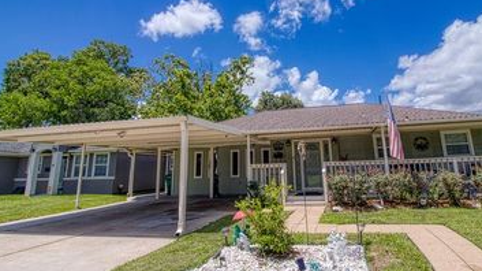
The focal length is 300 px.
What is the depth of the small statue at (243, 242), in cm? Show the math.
Endpoints: (242, 232), (242, 250)
True size: about 33.3 cm
Apparent size = 250 - 232 = 18 px
Distance from the camera = focal length * true size / apparent size = 300 * 33.3 / 18 = 555.0 cm
